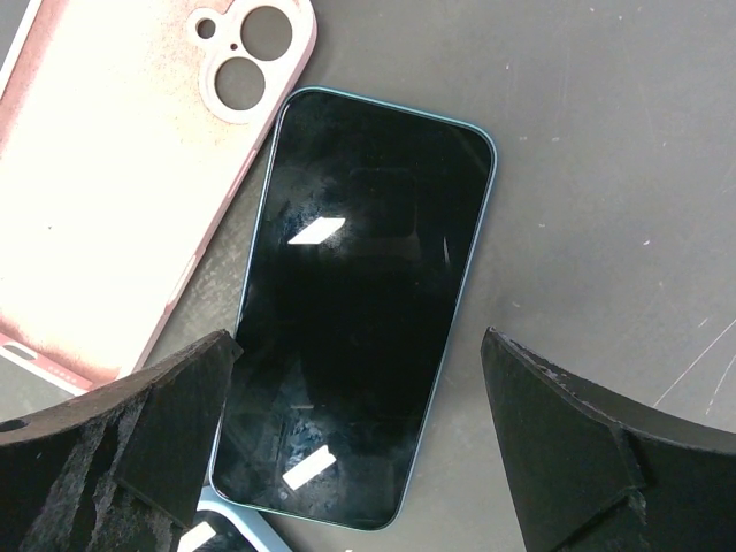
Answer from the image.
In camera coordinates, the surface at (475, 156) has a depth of 14.5cm.
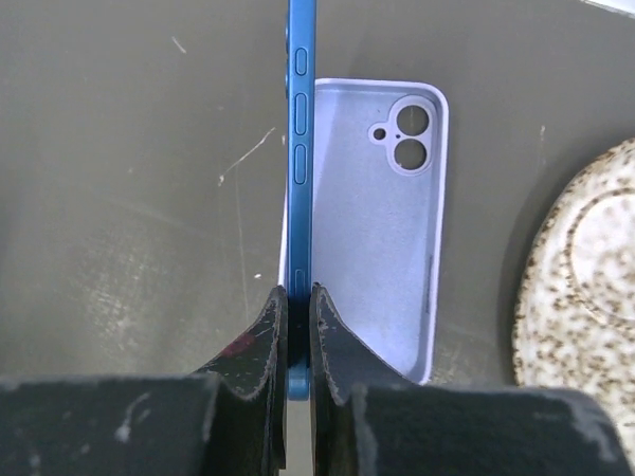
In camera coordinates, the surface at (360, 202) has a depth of 20.9cm.
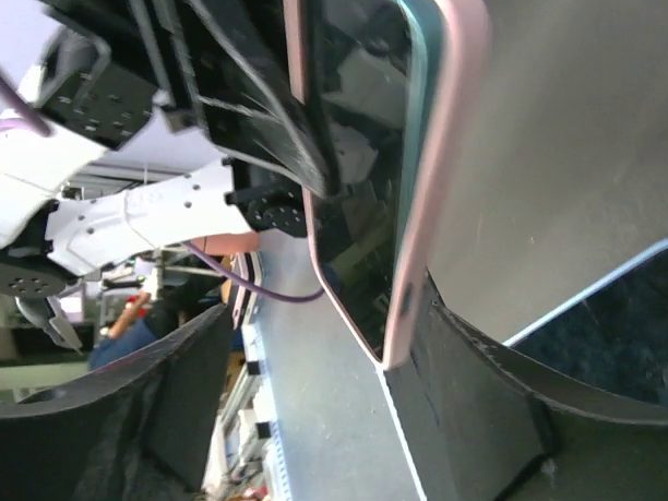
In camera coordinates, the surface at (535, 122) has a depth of 29.4cm.
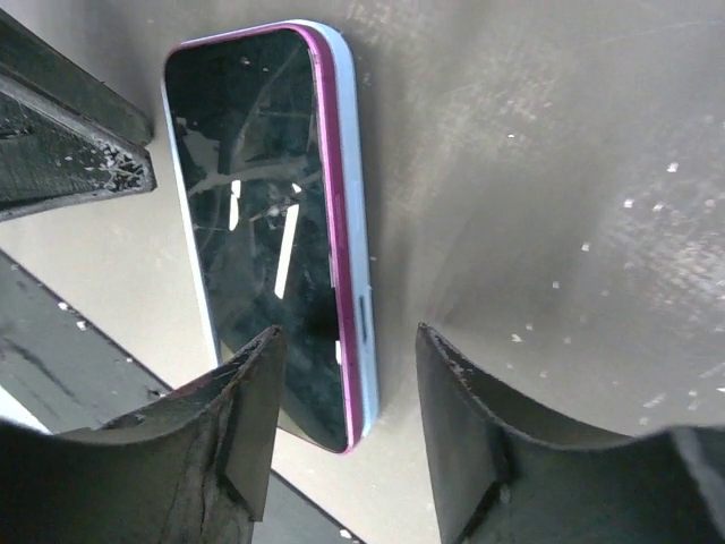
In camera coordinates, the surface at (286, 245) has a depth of 14.4cm.
